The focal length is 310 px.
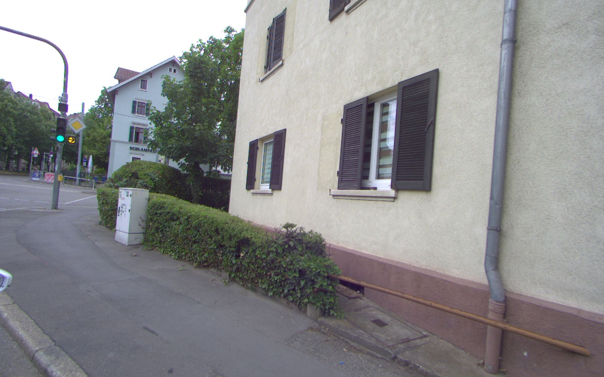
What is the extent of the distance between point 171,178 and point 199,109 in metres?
2.51

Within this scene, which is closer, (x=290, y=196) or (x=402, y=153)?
(x=402, y=153)

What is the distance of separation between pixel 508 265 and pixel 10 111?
59699 mm

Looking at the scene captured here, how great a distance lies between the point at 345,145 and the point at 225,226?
2.17m

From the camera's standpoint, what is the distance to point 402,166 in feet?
12.2

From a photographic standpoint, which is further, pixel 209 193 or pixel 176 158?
pixel 209 193

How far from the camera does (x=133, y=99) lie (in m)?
37.2

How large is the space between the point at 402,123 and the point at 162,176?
821 centimetres

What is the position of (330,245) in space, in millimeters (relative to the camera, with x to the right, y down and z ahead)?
(379, 662, 4373)

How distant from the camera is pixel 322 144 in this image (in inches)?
215

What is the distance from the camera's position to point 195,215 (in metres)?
4.74

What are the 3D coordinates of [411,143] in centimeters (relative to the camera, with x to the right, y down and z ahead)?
(128, -61, 367)

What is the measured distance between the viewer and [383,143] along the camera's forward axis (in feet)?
14.8

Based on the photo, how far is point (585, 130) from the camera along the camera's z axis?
2300 millimetres

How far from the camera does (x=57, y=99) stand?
34.4ft

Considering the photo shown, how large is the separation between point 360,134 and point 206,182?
937 cm

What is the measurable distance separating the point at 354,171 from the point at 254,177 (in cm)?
410

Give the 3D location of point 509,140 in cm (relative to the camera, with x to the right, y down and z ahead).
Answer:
(177, -47, 267)

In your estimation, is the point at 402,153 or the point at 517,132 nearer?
the point at 517,132

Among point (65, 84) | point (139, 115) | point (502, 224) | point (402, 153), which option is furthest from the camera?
point (139, 115)

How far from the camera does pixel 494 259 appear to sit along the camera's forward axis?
2.66 m

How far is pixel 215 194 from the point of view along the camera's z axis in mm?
12818

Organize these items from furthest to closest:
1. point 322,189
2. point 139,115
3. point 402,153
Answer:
point 139,115, point 322,189, point 402,153
